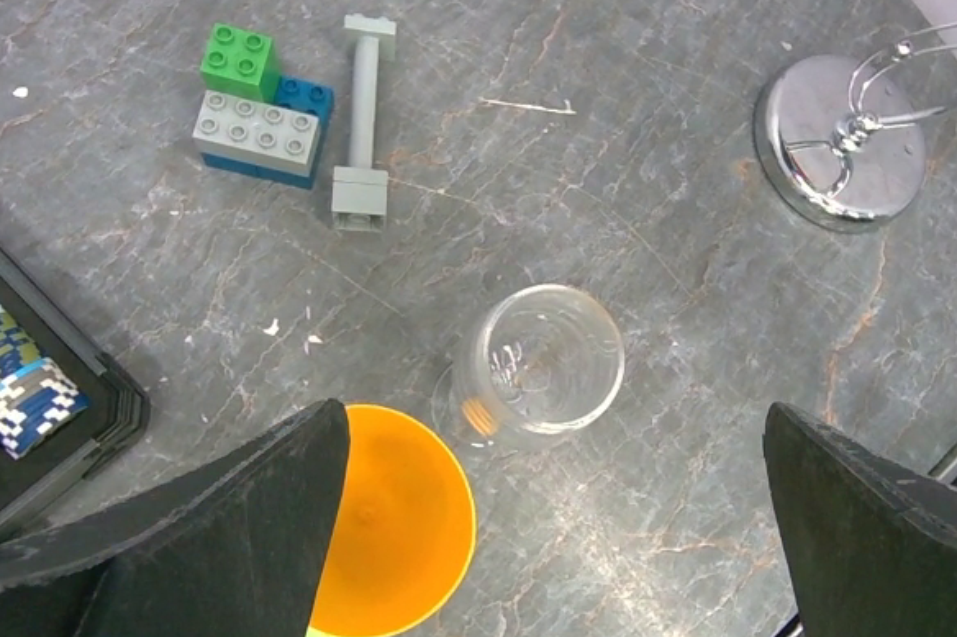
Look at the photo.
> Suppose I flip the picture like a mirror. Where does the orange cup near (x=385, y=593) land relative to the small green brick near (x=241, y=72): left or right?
left
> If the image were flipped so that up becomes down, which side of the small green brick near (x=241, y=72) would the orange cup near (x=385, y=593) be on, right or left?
right
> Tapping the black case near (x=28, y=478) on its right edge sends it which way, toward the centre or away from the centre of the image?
away from the centre
